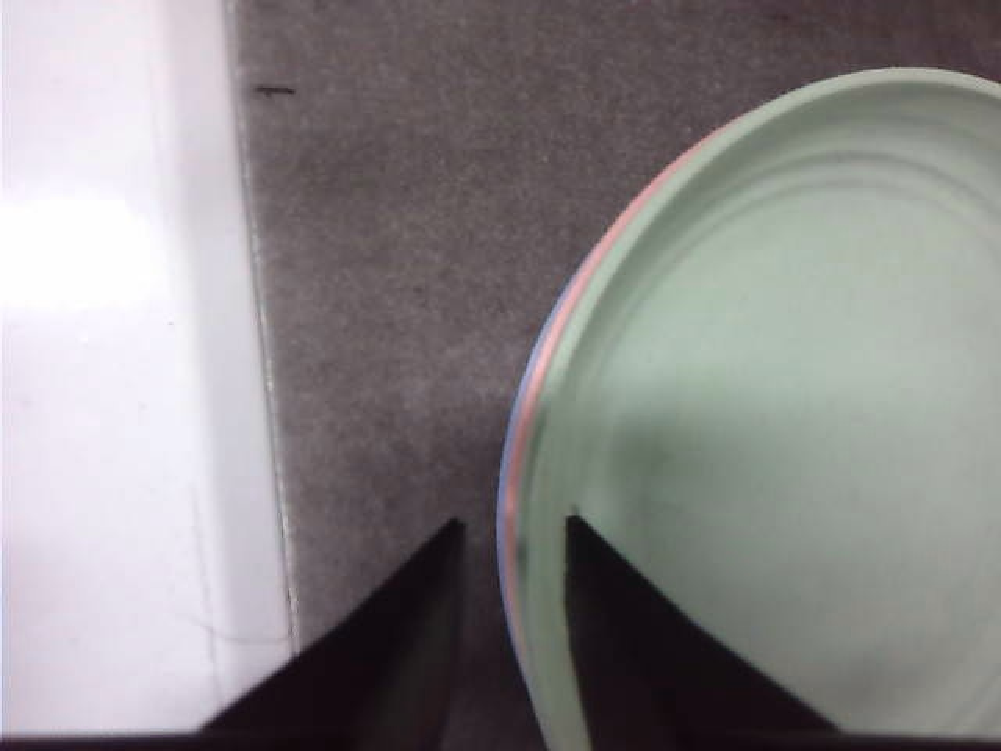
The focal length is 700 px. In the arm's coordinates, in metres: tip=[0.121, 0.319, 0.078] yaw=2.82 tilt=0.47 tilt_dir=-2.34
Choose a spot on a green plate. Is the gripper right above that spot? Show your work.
Green plate: pixel (759, 398)
Going straight down, the gripper lands at: (493, 523)
Gap right in the picture ≈ 0.069 m
Gap up in the picture ≈ 0.027 m
Picture right, in the arm's axes = (cos(yaw), sin(yaw)) = (cos(2.82), sin(2.82)) = (-0.949, 0.316)
Picture up, in the arm's axes = (-sin(yaw), cos(yaw)) = (-0.316, -0.949)
Move = gap right * picture right + gap up * picture up = 0.069 * (-0.949, 0.316) + 0.027 * (-0.316, -0.949) = (-0.074, -0.004) m
Goal = tip + move = (0.121, 0.319) + (-0.074, -0.004) = (0.047, 0.315) m
Length of the move = sqrt((-0.074)^2 + (-0.004)^2) = 0.074 m
Lined up (within 0.02 m)? 0.074 >= 0.02, so no
